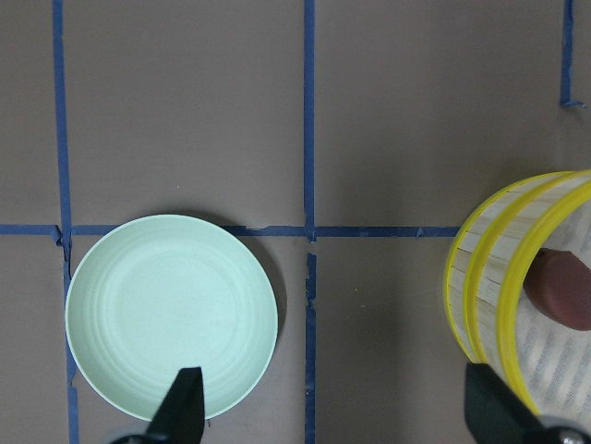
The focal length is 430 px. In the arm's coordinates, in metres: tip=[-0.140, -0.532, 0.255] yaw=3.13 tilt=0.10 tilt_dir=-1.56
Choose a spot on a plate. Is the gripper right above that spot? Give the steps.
Plate: at (169, 295)
Going straight down, the gripper lands at: (313, 276)
Error right in the picture ≈ -0.143 m
Error up in the picture ≈ -0.015 m
Picture right, in the arm's axes = (cos(yaw), sin(yaw)) = (cos(3.13), sin(3.13)) = (-1.000, 0.012)
Picture up, in the arm's axes = (-sin(yaw), cos(yaw)) = (-0.012, -1.000)
Move = error right × picture right + error up × picture up = -0.143 × (-1.000, 0.012) + (-0.015) × (-0.012, -1.000) = (0.143, 0.013) m
Target = tip + move = (-0.140, -0.532) + (0.143, 0.013) = (0.003, -0.519) m
Distance to move = √(0.143² + 0.013²) = 0.144 m
Lined up (within 0.02 m)? 0.144 ≥ 0.02, so no
